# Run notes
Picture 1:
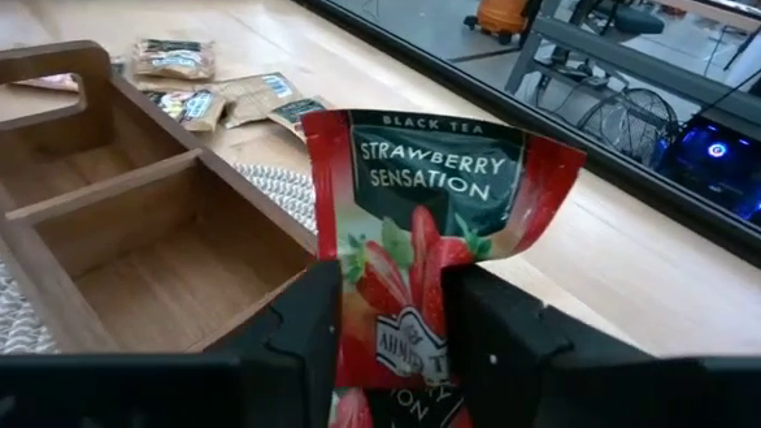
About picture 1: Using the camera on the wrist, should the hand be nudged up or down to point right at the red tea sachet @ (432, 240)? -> up
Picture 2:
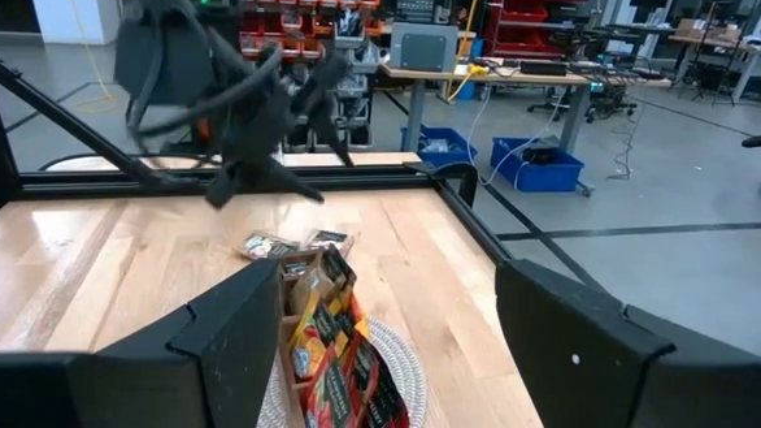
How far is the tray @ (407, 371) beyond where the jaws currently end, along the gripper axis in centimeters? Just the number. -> 23.1
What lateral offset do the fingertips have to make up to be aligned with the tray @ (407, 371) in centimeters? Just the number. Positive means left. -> -4.7
